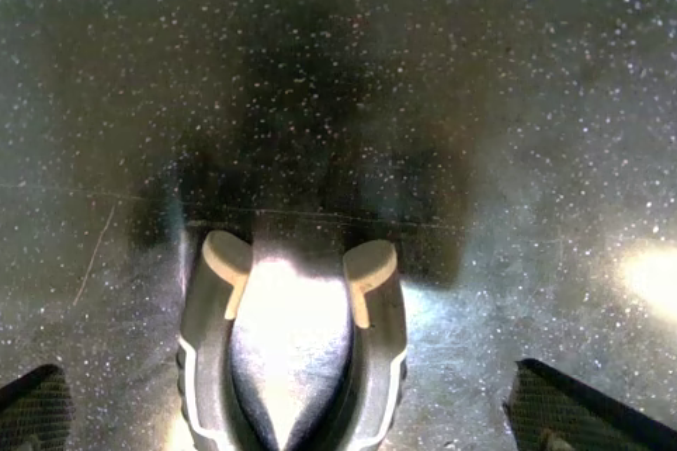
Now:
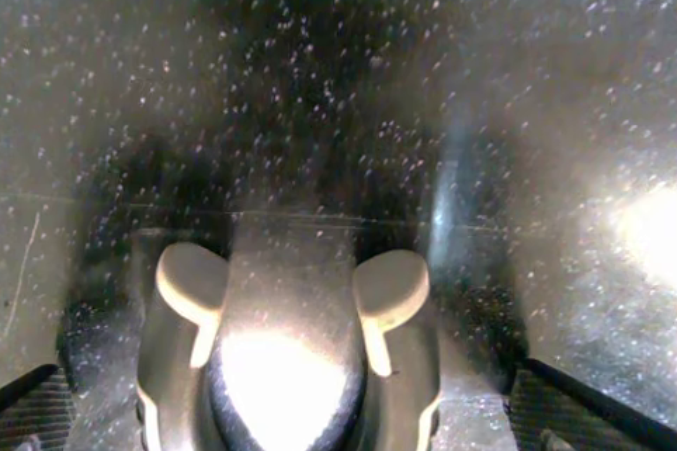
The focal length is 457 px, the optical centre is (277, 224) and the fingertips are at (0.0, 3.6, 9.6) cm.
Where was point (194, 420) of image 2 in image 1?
[221, 367]
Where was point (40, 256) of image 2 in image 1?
[110, 240]
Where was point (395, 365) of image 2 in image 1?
[372, 320]
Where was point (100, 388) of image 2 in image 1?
[143, 350]
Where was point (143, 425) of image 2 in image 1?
[183, 369]
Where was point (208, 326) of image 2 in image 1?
[239, 288]
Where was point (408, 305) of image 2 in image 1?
[381, 273]
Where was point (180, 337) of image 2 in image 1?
[219, 295]
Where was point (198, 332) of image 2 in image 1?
[232, 291]
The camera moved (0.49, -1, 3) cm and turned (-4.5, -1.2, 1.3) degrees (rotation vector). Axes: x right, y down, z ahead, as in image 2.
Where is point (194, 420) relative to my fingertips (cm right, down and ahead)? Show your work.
Match in image 1: (221, 367)
Lens distortion: small
Corrected for the turn = (221, 367) rotated by (4.5, 1.2, -1.3) degrees = (235, 329)
Parallax in y = 329 − 420 = -91 px
Pixels from centre = 329 − 224 = 105 px
Depth = (focal length × move down − pixels from centre × move ahead) / parallax = (457 × (-1) − 105 × 3) / (-91) = (-457 − 315) / (-91) = -772 / (-91) = 8.5 cm
Right of the camera = (x − centre x) × depth / focal length = (194 − 277) × 8.5 / 457 = -1.5 cm
Down from the camera = (y − centre y) × depth / focal length = (420 − 224) × 8.5 / 457 = 3.6 cm
From the fingertips = (right, down, depth) − fingertips = (-1.5, 3.6, 8.5) − (0.0, 3.6, 9.6) = (-1.5, 0.0, -1.1) cm
Between the fingers? yes
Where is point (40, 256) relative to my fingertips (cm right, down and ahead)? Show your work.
Match in image 1: (110, 240)
Lens distortion: small
Corrected for the turn = (110, 240) rotated by (4.5, 1.2, -1.3) degrees = (121, 208)
Parallax in x = 121 − 40 = 81 px
Pixels from centre = 121 − 277 = -156 px
Depth = (focal length × move right − pixels from centre × move ahead) / parallax = (457 × 0.49 − (-156) × 3) / 81 = (223.93 − (-468)) / 81 = 691.93 / 81 = 8.5 cm
Right of the camera = (x − centre x) × depth / focal length = (40 − 277) × 8.5 / 457 = -4.4 cm
Down from the camera = (y − centre y) × depth / focal length = (256 − 224) × 8.5 / 457 = 0.6 cm
From the fingertips = (right, down, depth) − fingertips = (-4.4, 0.6, 8.5) − (0.0, 3.6, 9.6) = (-4.4, -3.0, -1.1) cm
Between the fingers? no
